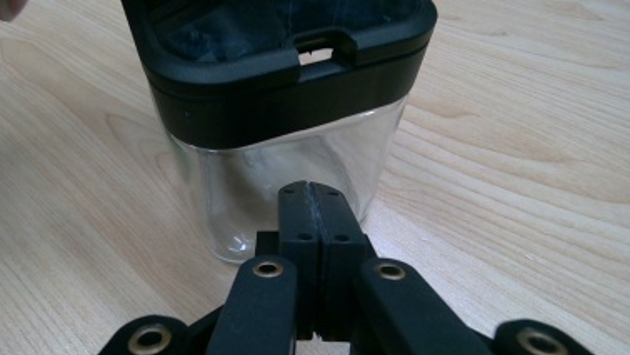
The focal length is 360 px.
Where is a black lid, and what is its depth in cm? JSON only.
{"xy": [237, 94], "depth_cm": 7.5}
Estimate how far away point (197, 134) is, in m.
0.08
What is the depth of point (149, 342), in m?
0.06
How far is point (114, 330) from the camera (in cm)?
12.7
